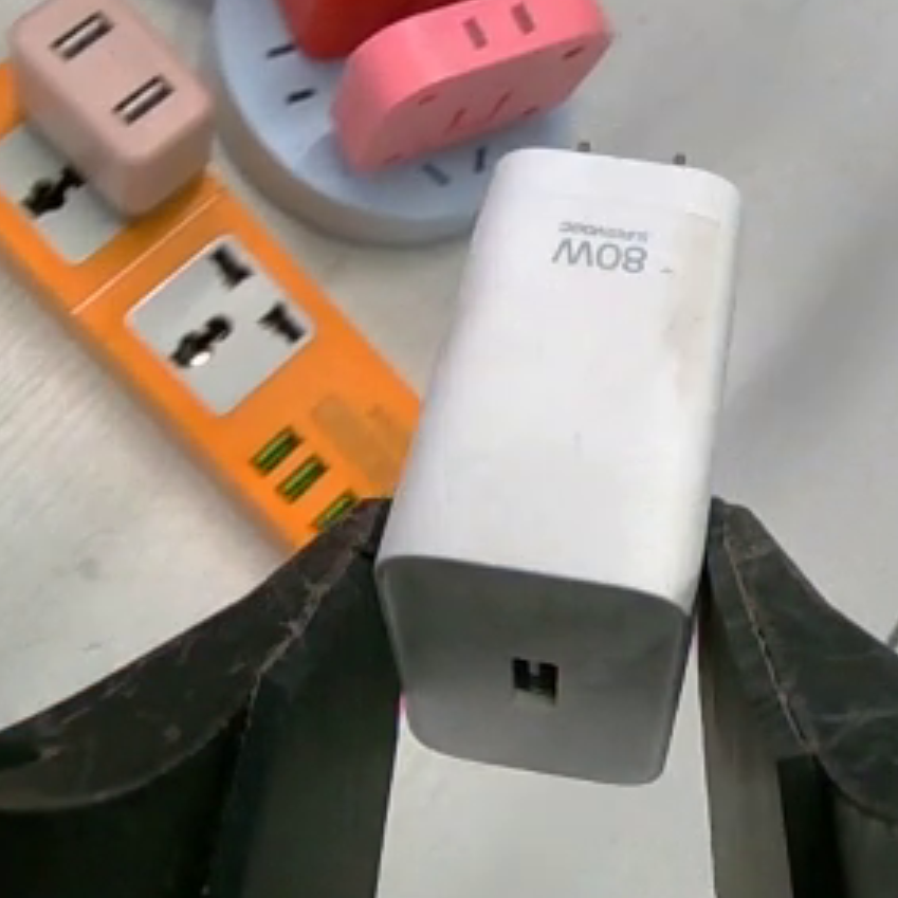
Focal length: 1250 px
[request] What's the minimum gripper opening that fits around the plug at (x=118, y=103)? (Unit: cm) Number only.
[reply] 4.7
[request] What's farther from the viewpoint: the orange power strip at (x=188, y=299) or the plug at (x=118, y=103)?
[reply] orange power strip
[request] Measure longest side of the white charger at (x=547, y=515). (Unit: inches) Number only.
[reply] 2.9
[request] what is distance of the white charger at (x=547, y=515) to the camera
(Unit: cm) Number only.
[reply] 11.8
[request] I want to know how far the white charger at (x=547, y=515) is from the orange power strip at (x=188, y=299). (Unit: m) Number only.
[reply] 0.213
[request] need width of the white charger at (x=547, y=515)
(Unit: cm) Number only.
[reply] 2.9
